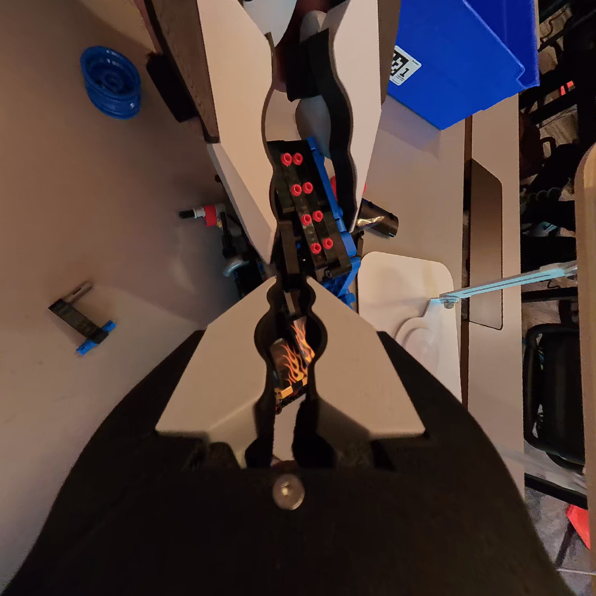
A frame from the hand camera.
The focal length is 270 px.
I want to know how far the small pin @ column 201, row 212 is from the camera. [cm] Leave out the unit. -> 18.6
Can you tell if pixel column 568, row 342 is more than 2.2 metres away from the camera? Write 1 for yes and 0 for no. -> 0
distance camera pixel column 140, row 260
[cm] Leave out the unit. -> 18.2
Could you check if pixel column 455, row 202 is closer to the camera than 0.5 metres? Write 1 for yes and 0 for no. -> 1
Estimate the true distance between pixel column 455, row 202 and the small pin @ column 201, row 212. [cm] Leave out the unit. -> 36.8
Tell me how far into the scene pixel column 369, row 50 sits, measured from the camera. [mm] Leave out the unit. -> 122
